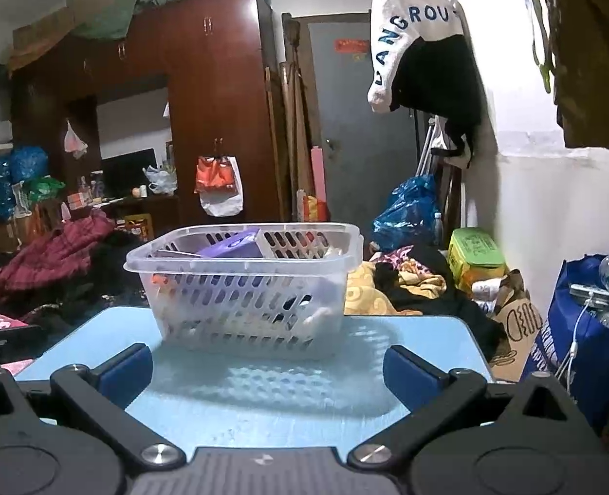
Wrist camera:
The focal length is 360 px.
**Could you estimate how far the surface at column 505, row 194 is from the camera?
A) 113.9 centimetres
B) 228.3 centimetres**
A) 113.9 centimetres

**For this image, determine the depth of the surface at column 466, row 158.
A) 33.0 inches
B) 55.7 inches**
B) 55.7 inches

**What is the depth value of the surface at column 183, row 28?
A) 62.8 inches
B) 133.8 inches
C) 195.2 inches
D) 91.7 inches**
D) 91.7 inches

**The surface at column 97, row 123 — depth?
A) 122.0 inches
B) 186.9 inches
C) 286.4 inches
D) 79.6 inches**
A) 122.0 inches

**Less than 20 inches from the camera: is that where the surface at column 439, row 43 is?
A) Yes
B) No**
B) No

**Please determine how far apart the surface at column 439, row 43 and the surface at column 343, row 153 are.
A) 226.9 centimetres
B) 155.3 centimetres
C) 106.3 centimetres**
B) 155.3 centimetres

